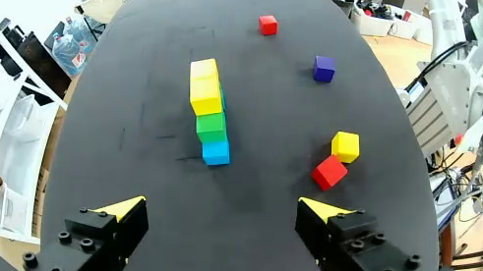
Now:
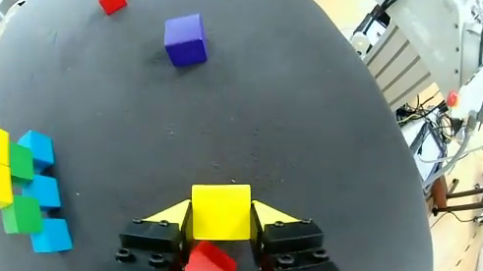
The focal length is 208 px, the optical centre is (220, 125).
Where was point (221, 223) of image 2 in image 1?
[343, 146]
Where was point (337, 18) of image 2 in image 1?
[393, 78]
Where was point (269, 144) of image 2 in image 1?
[357, 126]
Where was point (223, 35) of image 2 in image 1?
[337, 72]
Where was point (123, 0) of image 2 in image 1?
[276, 29]
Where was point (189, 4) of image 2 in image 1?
[317, 48]
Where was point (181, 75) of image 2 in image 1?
[317, 86]
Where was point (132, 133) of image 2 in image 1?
[291, 105]
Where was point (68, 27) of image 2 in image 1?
[224, 29]
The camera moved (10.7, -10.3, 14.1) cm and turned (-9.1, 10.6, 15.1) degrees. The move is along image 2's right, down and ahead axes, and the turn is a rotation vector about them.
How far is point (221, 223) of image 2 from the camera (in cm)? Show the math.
In image 1: (343, 146)
Lens distortion: too large to triangulate
Depth ≈ 10.9 cm
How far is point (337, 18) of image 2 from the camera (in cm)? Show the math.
In image 1: (393, 78)
Lens distortion: too large to triangulate
Depth ≈ 115.1 cm
